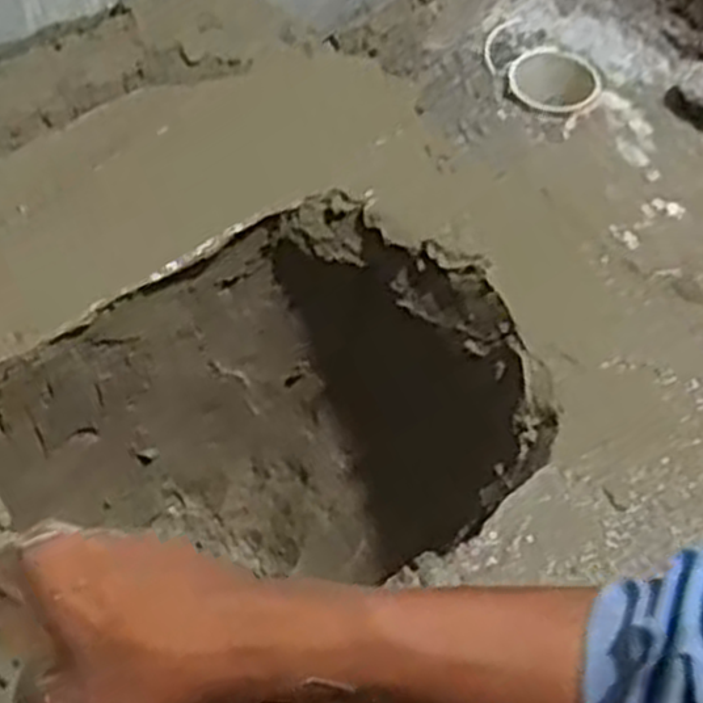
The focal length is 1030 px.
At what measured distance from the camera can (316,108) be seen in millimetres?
736

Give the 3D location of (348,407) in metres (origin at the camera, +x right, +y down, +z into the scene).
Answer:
(-0.003, 0.039, 0.708)

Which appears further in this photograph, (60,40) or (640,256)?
(640,256)

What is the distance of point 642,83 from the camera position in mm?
1108

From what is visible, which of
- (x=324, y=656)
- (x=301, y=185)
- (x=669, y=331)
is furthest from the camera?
(x=301, y=185)

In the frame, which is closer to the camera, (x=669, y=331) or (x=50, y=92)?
(x=669, y=331)

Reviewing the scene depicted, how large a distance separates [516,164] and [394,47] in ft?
0.544

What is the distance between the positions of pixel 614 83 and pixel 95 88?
58.3 cm

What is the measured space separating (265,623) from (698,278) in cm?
74.3

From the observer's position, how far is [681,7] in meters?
1.118

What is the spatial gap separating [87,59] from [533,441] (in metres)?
0.420

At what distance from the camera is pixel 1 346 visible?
60.0 cm

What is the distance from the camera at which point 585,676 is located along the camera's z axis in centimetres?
32.4

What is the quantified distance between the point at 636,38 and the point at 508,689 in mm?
947

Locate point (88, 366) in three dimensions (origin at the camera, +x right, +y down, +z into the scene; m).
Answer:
(-0.169, 0.009, 0.650)

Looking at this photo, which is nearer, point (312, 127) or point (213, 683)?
point (213, 683)

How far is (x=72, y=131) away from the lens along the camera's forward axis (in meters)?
0.706

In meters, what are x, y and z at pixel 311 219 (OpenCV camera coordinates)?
(-0.028, -0.083, 0.686)

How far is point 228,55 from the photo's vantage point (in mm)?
770

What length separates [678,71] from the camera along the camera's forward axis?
1109mm

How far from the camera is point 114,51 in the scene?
75.4 cm

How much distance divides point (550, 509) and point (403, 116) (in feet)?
1.004

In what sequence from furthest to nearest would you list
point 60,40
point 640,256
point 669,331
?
point 640,256 > point 60,40 > point 669,331
